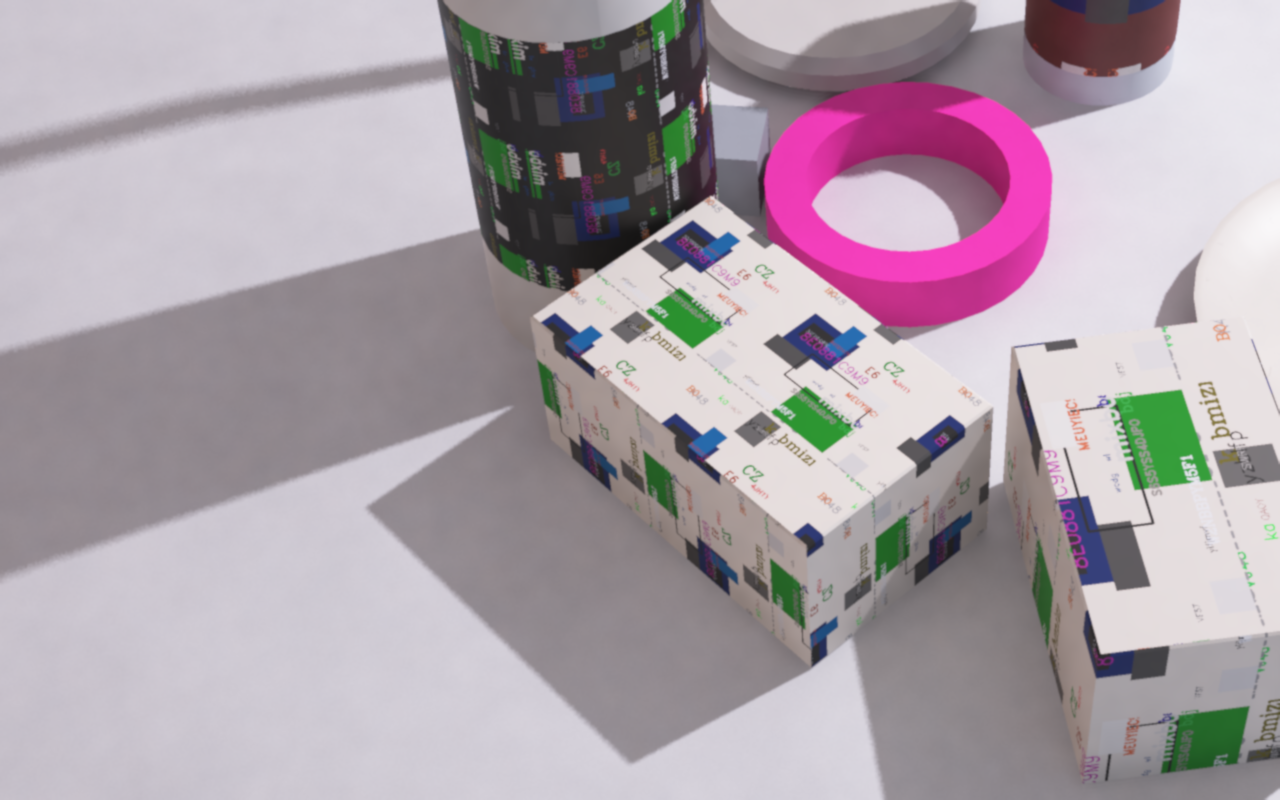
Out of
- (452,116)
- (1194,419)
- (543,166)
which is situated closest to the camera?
(1194,419)

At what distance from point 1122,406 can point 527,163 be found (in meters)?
0.211

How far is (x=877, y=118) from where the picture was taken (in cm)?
88.7

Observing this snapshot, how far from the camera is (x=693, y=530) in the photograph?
76.4 cm

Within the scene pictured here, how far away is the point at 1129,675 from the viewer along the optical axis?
26.37 inches

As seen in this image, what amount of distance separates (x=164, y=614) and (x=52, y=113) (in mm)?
272

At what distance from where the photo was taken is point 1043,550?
0.730 meters

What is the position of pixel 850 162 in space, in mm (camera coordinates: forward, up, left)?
(898, 93, -82)

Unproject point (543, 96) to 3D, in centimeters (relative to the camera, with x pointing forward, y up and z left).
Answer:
(74.4, 9.8, 3.1)

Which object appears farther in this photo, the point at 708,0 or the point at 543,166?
the point at 708,0

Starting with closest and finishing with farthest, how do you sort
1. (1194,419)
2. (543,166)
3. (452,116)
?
1. (1194,419)
2. (543,166)
3. (452,116)

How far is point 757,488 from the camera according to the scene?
2.352 feet

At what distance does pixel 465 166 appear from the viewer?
0.918 meters

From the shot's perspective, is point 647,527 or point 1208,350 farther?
point 647,527

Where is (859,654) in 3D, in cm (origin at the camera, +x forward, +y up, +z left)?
(75.2, -8.3, -7.2)

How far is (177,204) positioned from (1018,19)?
351 mm

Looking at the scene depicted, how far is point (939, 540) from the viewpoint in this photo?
0.760 metres

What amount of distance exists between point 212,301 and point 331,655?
6.96 inches

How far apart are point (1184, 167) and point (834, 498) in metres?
0.259

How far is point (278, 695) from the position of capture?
2.494 ft

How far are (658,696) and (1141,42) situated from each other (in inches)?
13.07

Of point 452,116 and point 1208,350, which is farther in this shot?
point 452,116

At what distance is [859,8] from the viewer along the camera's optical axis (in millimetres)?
934
